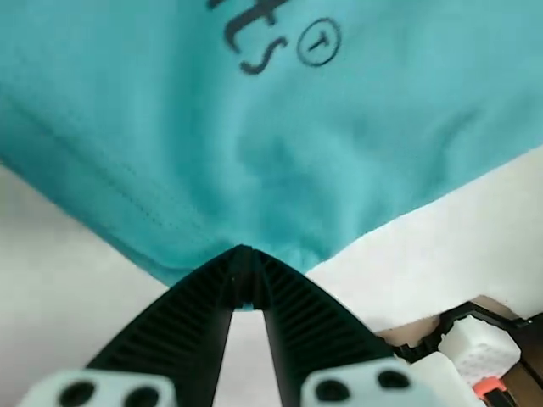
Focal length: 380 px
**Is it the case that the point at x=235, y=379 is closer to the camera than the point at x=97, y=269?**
No.

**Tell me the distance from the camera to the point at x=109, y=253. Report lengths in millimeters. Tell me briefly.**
139 mm from the camera.

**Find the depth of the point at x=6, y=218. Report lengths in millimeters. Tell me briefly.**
Estimated at 122 mm.

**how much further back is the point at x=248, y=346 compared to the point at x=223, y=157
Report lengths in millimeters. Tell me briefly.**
69 mm more distance.

